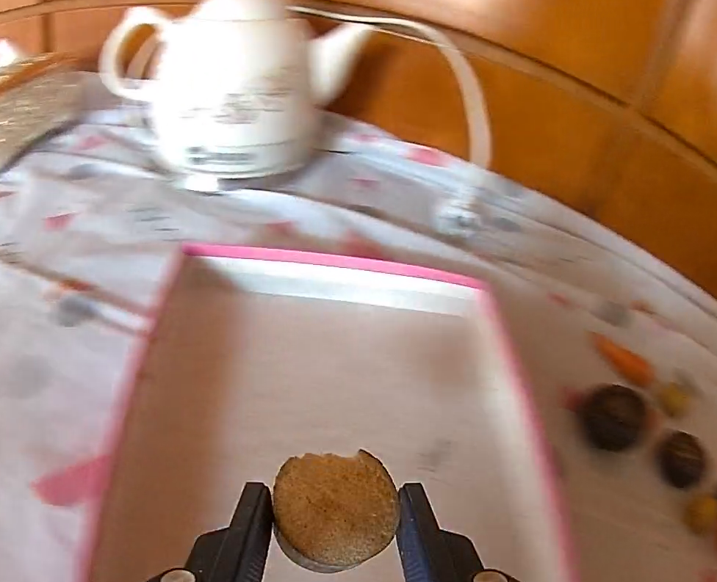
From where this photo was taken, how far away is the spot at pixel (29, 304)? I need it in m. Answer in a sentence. The z-distance from the camera to the spot at pixel (29, 304) is 0.233 m.
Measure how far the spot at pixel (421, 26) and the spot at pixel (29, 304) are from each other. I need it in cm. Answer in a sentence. The real-world distance between the spot at pixel (421, 26) and the spot at pixel (29, 304) is approximately 38.3 cm.
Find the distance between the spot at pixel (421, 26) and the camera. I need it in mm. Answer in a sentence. The depth of the spot at pixel (421, 26) is 361 mm.
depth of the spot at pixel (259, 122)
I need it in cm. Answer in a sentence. Relative to the camera, the spot at pixel (259, 122) sits at a depth of 33.9 cm.
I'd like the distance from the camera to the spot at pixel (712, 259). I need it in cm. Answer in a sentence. Along the camera's viewing axis, the spot at pixel (712, 259) is 40.7 cm out.
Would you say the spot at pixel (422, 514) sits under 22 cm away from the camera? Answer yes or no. yes
